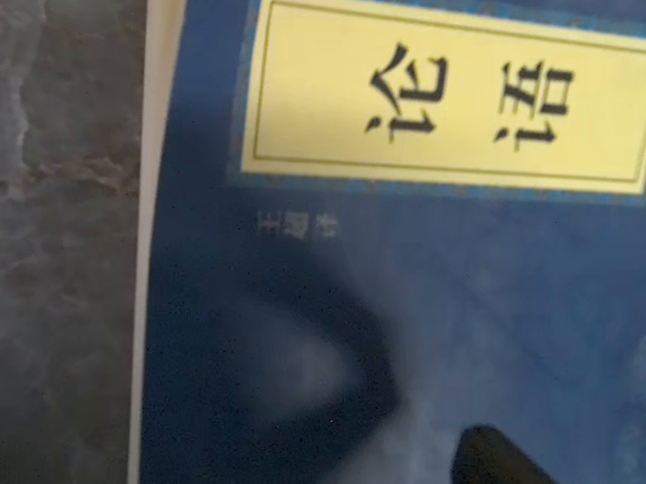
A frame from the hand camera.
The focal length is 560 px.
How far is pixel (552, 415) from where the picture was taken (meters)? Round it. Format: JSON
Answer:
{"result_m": 0.13}
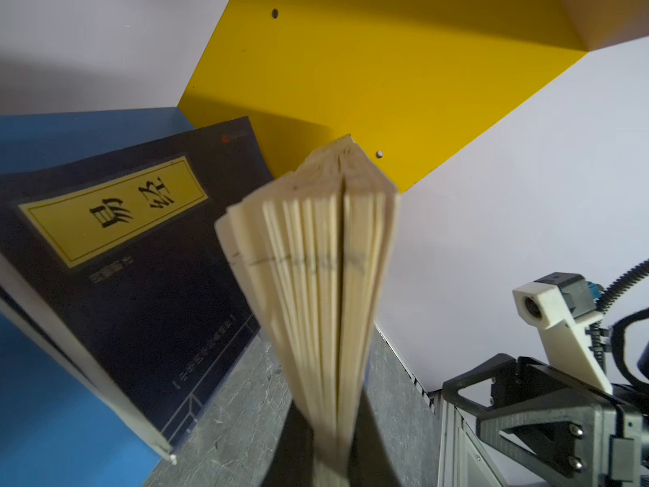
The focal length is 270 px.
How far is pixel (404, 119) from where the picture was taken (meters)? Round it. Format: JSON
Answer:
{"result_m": 0.19}
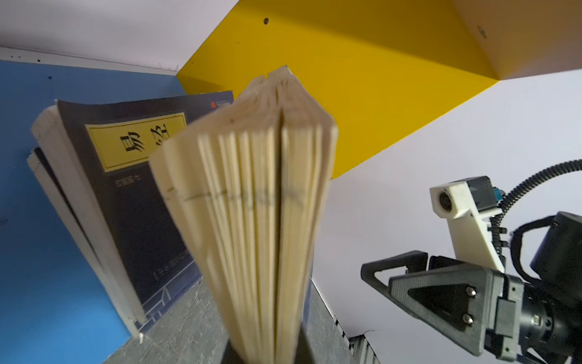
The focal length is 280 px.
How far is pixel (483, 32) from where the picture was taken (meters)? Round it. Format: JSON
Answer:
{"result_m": 0.21}
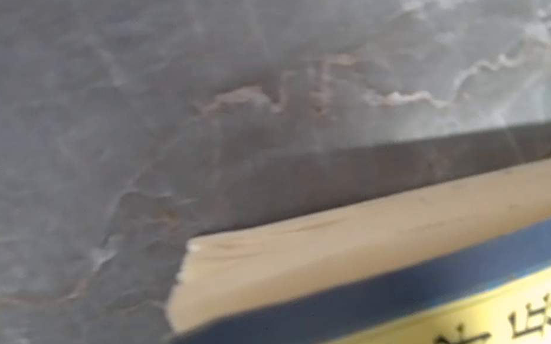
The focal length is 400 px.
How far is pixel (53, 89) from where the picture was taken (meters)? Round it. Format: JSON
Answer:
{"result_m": 0.08}
